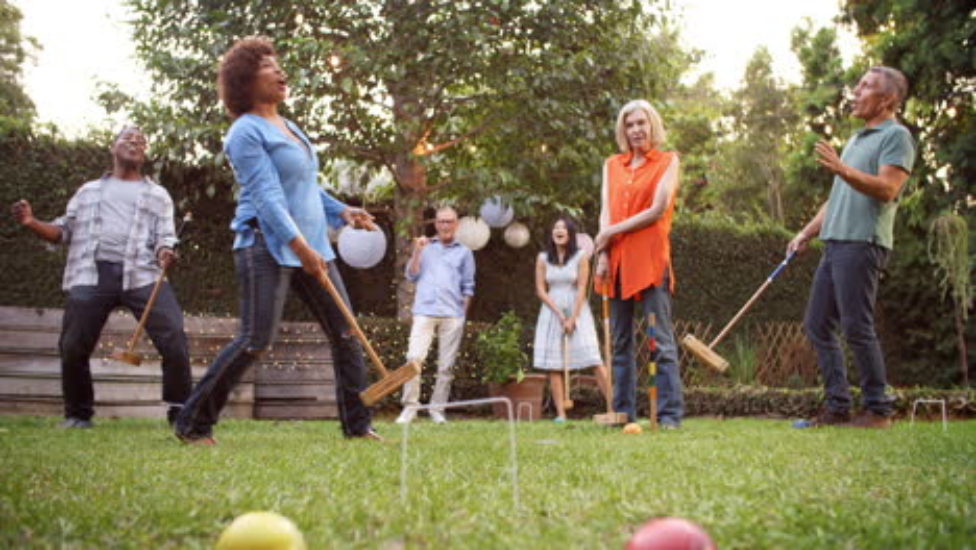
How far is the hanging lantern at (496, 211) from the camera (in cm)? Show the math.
Endpoints: (479, 211), (514, 211)
Actual size: about 33.9 cm
Apparent size = 514 - 479 = 35 px
Focal length: about 890 px
Depth = focal length * actual size / apparent size = 890 * 33.9 / 35 = 862.0 cm
